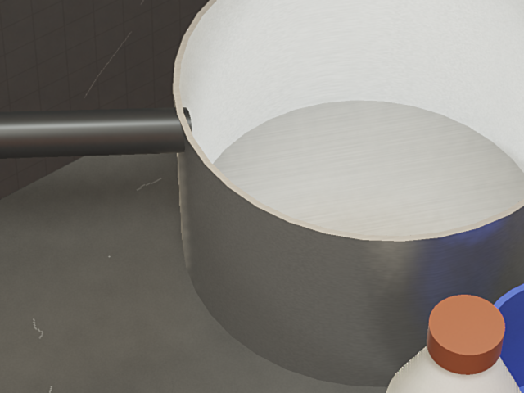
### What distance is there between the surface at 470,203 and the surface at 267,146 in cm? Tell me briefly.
Around 11.4 centimeters, point to point.

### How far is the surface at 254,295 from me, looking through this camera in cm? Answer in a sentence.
The surface at 254,295 sits about 102.1 centimeters away.

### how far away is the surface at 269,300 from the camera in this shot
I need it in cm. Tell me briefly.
Roughly 101.6 centimeters.

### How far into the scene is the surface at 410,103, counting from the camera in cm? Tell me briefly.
116.4 centimeters or so.

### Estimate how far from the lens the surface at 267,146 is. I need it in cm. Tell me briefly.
Looks like 114.3 centimeters.

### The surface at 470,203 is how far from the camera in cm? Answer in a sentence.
The camera is 111.9 centimeters from the surface at 470,203.

